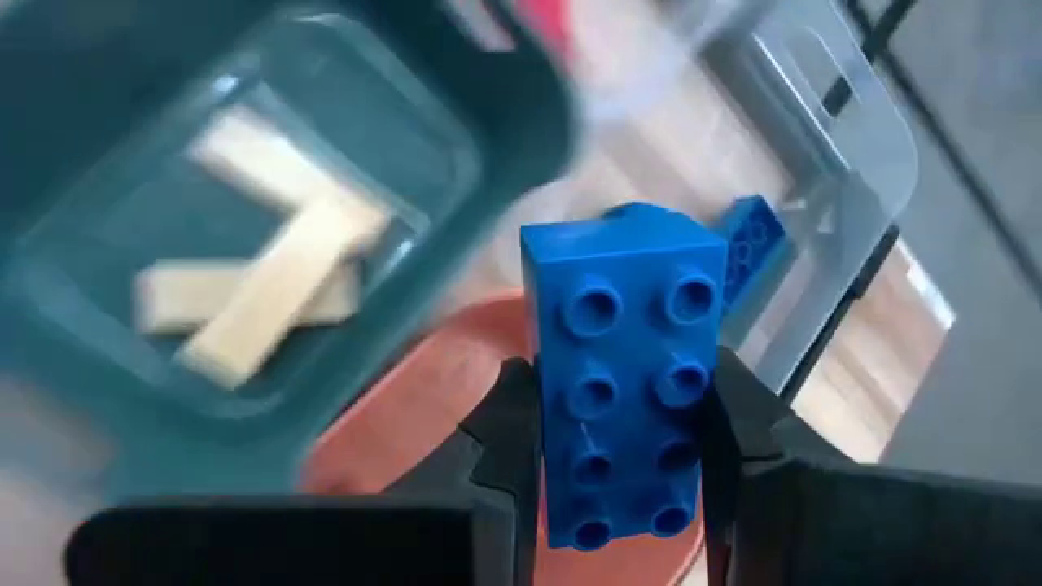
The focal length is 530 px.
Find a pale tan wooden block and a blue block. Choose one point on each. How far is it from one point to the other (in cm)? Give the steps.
Pale tan wooden block: pixel (233, 344), depth ~ 20.2 cm
Blue block: pixel (624, 271), depth ~ 7.6 cm
Difference in the image plane ~ 12.9 cm
Depth difference = 20.2 - 7.6 = 12.6 cm
Distance = sqrt(difference in the image plane**2 + depth difference**2) = sqrt(12.9**2 + 12.6**2) = 18.0 cm
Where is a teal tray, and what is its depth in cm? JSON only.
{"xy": [432, 114], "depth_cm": 25.7}
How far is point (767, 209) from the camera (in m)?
0.316
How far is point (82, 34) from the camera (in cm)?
16.2
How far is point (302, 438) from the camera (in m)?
0.192
